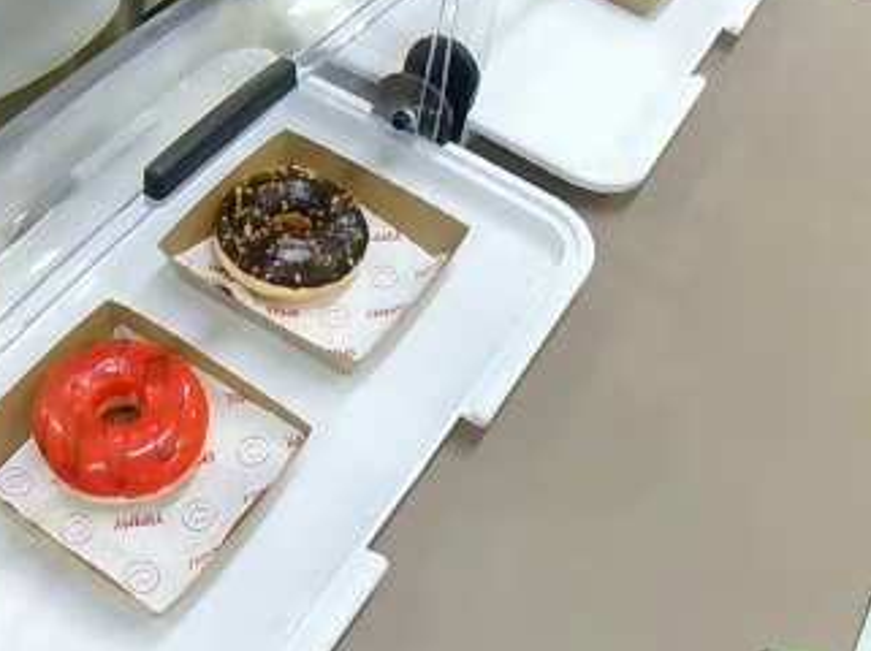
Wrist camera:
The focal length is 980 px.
Prompt: Pulling a string tight with the chocolate donut seen at 291,231 as the anchor and the red-glazed donut seen at 120,410 as the far end, which way does it stretch in the image, right or left?
Response: left

Prompt: Sweeping across the image from its left edge, which of the chocolate donut seen at 291,231 or the red-glazed donut seen at 120,410 would the gripper draw level with first?
Response: the red-glazed donut

Prompt: If y grows downward from the top of the photo, does the red-glazed donut seen at 120,410 have a bigger y than the chocolate donut seen at 291,231?
Response: yes

